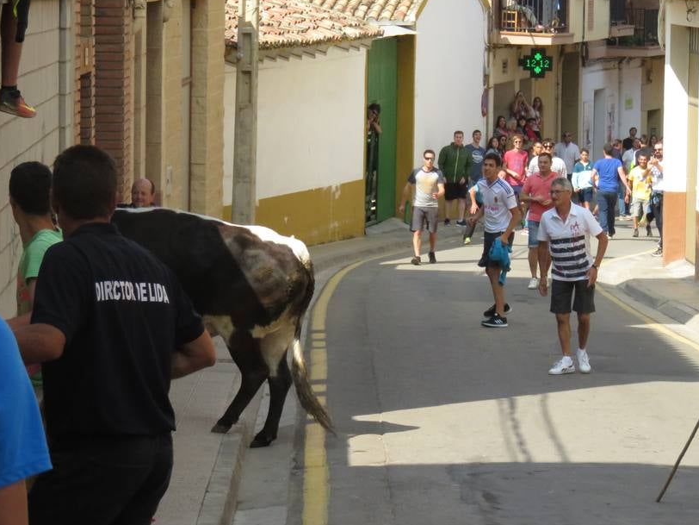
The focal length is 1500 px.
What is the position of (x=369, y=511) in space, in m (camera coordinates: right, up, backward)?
(0.12, -1.52, -9.22)

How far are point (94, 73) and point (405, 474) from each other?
635 cm

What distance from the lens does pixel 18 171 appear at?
6.14 m

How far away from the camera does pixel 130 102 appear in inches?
634

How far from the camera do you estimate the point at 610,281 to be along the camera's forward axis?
2366 centimetres

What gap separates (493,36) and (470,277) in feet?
59.8

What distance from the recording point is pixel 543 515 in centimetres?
905

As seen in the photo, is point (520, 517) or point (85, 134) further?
point (85, 134)

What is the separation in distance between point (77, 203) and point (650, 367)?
10.8 meters

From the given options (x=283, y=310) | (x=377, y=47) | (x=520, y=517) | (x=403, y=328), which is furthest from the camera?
(x=377, y=47)

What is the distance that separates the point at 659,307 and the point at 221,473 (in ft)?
37.7

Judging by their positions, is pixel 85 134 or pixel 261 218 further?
pixel 261 218

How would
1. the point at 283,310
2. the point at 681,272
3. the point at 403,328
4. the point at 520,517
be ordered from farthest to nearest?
the point at 681,272 → the point at 403,328 → the point at 283,310 → the point at 520,517

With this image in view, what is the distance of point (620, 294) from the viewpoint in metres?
22.0

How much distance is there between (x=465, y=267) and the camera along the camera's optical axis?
24.9 meters

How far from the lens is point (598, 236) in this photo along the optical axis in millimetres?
14360

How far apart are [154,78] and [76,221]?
13769 millimetres

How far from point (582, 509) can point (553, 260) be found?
18.5 ft

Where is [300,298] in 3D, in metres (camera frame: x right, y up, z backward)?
(-0.36, -0.27, -11.23)

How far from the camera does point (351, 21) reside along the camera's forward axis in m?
30.8

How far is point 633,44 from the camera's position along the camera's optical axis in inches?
2005

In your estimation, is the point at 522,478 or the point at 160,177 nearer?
the point at 522,478

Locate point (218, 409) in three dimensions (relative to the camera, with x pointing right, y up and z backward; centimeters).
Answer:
(-105, -117, -1204)
